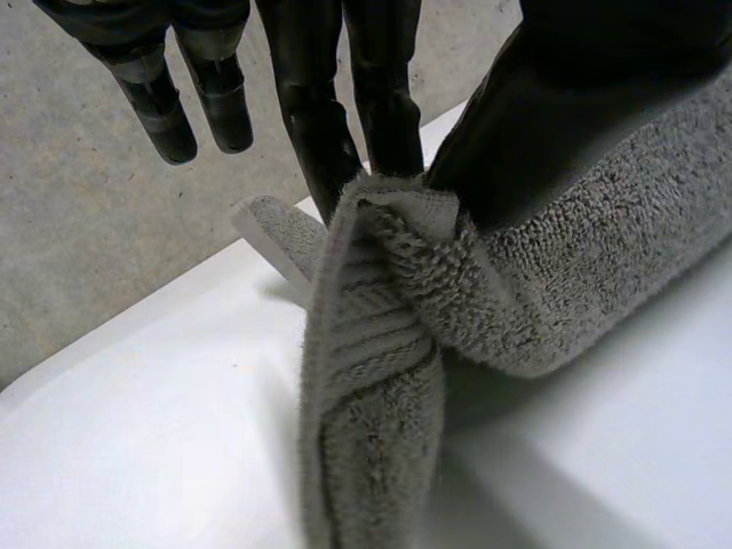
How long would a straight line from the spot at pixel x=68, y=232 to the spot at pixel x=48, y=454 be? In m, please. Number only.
0.351
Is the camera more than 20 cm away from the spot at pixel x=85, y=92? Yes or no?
Yes
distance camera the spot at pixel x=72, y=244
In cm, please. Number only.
60.7
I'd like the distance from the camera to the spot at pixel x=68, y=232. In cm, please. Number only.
60.1
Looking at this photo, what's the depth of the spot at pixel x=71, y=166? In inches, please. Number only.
23.0
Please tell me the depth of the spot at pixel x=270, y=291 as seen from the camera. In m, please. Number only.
0.432
